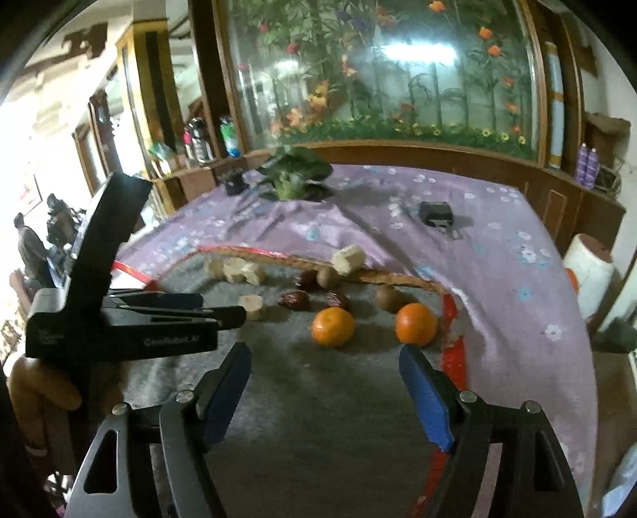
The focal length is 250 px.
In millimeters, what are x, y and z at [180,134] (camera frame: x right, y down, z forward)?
(-1311, -1393, 1715)

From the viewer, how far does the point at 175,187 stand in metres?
1.914

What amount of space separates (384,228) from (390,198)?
127 mm

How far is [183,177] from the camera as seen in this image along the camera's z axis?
155.6 cm

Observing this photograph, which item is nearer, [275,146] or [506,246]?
[506,246]

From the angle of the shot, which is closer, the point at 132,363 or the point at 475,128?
the point at 132,363

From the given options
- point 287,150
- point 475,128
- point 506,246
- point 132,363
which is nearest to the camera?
point 132,363

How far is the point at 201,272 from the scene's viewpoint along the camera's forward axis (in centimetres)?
31.9

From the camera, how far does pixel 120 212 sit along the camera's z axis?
9.3 centimetres

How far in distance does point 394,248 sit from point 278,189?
282 millimetres

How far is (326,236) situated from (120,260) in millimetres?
486

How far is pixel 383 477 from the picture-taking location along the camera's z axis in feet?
0.374

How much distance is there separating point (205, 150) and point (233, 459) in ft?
6.715

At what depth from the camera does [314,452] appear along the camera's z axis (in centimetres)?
13.5

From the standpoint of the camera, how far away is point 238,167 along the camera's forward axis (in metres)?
1.478

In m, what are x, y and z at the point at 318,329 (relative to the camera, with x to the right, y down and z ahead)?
(-0.002, 0.037, 0.193)

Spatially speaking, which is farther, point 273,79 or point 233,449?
point 273,79

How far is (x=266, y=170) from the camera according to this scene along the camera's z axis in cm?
44.7

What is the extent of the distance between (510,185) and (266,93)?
152.1 centimetres

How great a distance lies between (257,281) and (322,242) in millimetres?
110

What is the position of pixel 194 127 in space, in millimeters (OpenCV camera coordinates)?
(-1027, -1259, 1502)

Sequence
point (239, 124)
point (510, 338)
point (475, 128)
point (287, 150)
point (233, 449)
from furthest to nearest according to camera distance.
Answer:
point (239, 124) → point (475, 128) → point (287, 150) → point (510, 338) → point (233, 449)

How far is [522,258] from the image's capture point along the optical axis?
245 mm
